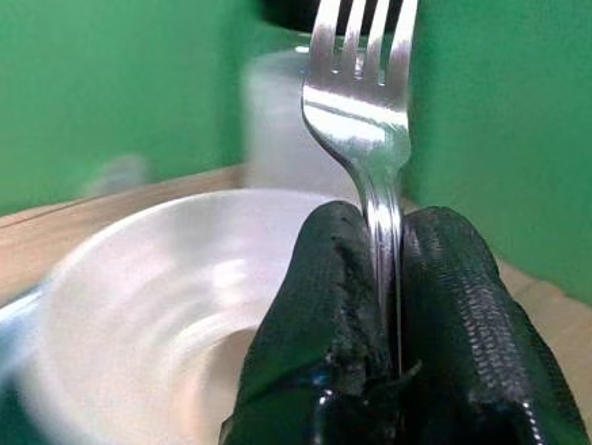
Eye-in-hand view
Camera-to-fork located at (366, 72) range in m? Roughly is fine. Answer in JSON.
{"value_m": 0.12}
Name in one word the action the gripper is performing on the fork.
Holding
What depth does the camera see point (572, 254) at in m? Roughly is fine. Answer in JSON.
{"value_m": 0.27}
Point (183, 83): less than 0.24 meters from camera? Answer in JSON.
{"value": false}
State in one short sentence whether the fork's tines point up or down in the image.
The fork's tines point up.
Point (453, 270) or point (214, 48): which one is farther away from the camera? Answer in JSON.
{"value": "point (214, 48)"}
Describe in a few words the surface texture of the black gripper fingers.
Fine ridged, textured surface
